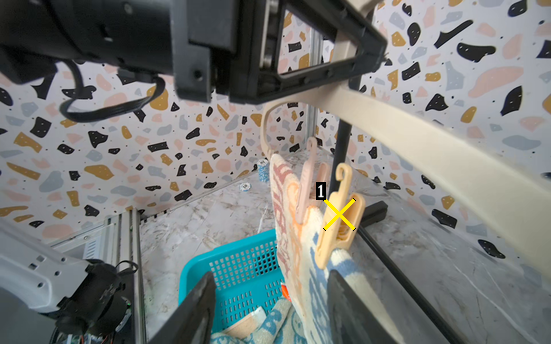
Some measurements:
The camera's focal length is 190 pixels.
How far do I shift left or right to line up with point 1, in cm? 4.2 centimeters to the right, more or less.
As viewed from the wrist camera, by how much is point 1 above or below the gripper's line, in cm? Should be 1.1 centimeters up.
